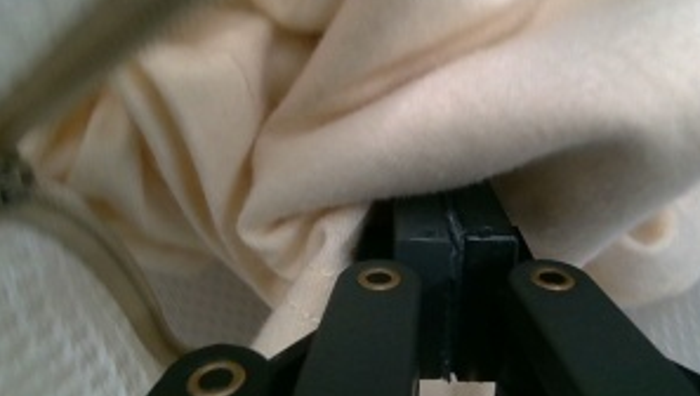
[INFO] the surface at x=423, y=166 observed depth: 0.09 m
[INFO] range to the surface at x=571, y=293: 0.07 m
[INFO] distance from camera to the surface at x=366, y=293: 0.07 m
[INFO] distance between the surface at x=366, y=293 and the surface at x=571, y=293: 0.03 m
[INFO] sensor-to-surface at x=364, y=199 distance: 0.10 m
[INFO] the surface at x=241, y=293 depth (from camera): 0.17 m
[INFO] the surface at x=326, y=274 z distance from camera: 0.10 m
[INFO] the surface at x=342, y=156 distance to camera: 0.09 m
